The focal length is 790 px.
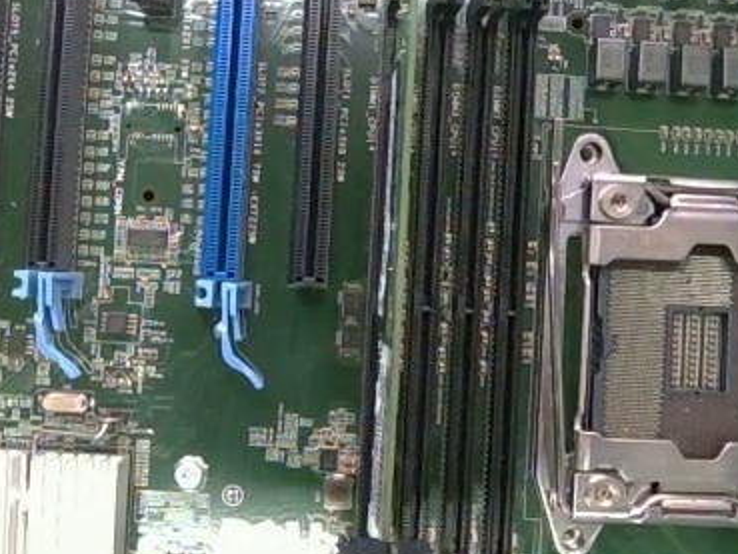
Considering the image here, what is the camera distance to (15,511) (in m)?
0.180

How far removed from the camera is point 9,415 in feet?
0.616

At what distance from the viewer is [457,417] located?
0.630 ft

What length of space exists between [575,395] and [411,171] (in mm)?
68

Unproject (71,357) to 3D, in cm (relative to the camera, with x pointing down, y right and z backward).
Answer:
(1.9, -7.2, -18.9)

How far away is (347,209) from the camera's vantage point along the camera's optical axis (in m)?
0.194

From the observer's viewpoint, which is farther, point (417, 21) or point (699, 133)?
point (699, 133)

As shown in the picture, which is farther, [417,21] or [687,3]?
[687,3]

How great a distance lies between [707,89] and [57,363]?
0.552 feet

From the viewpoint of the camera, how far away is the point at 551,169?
19.6cm

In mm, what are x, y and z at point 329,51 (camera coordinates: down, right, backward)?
(-55, -10, -192)

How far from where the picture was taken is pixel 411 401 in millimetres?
191

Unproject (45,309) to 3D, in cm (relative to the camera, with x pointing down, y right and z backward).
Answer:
(0.7, -7.4, -17.7)

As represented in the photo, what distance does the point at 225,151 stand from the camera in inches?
7.36

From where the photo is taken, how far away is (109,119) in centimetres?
19.1

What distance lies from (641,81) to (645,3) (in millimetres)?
22

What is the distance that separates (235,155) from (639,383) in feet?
0.370

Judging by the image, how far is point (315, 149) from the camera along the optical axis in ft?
0.628

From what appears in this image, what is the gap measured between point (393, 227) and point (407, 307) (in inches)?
0.77
